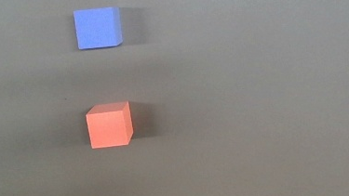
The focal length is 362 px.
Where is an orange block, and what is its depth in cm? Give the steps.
Position in the image: (108, 125)
Endpoints: (88, 128), (131, 122)
Apparent span = √((131 − 88)² + (128 − 122)²) = 43 px
Physical span ≈ 7.1 cm
Depth = focal length × physical span / apparent span = 362 × 7.1 / 43 = 59.8 cm
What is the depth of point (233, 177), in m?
0.68
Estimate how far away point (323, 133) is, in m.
0.66
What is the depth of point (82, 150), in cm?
65.9
